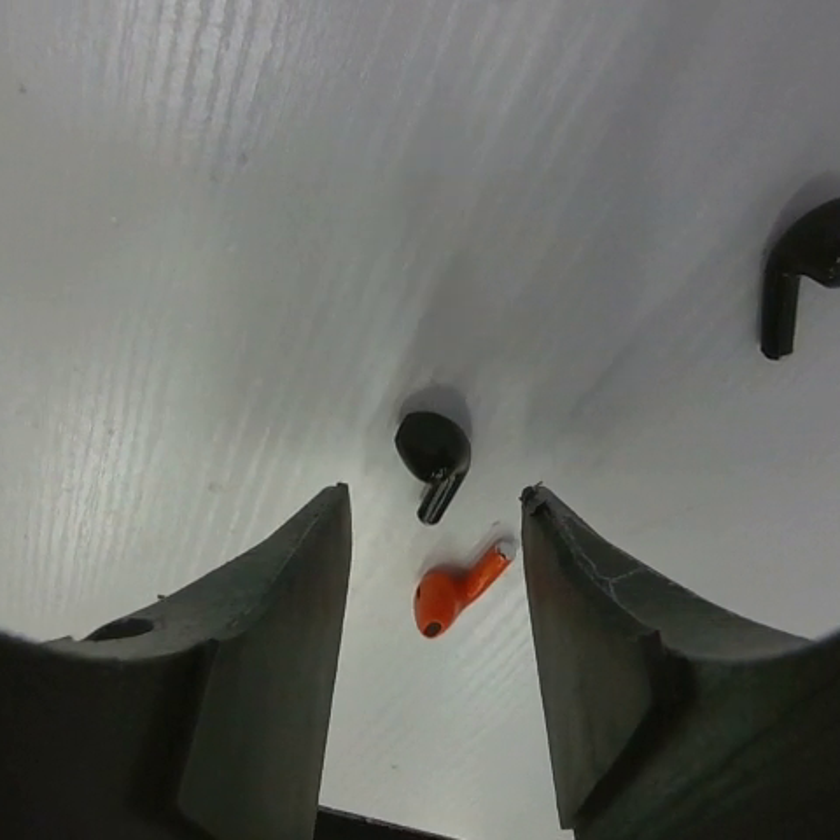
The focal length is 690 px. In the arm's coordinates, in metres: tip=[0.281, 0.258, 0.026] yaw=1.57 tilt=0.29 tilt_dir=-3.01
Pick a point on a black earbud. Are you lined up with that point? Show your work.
Black earbud: at (832, 244)
Where the gripper would land: (436, 491)
Gap right in the image ≈ 0.069 m
Gap up in the image ≈ 0.058 m
Image right, in the arm's axes = (cos(yaw), sin(yaw)) = (cos(1.57), sin(1.57)) = (0.001, 1.000)
Image up, in the arm's axes = (-sin(yaw), cos(yaw)) = (-1.000, 0.001)
Move = gap right · image right + gap up · image up = 0.069 · (0.001, 1.000) + 0.058 · (-1.000, 0.001) = (-0.058, 0.069) m
New position = tip + move = (0.281, 0.258) + (-0.058, 0.069) = (0.223, 0.327) m
Distance to move = √((-0.058)² + 0.069²) = 0.090 m
Lined up (within 0.02 m)? 0.090 ≥ 0.02, so no
